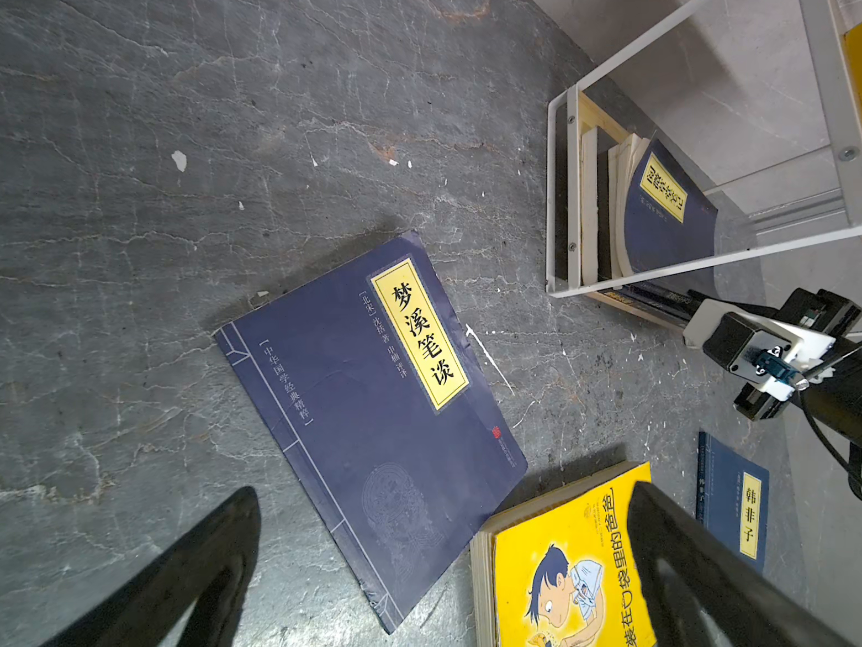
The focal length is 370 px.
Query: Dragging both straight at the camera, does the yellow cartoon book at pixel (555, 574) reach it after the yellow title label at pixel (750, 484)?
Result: no
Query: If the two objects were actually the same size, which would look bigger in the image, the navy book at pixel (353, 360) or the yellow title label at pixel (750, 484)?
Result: the navy book
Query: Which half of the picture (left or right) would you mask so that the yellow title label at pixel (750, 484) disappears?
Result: right
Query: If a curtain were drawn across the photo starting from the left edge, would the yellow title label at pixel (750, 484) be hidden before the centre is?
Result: no
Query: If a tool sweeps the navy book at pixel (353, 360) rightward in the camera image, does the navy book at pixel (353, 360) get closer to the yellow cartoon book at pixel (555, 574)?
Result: yes
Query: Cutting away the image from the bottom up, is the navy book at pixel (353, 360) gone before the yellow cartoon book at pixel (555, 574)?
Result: no
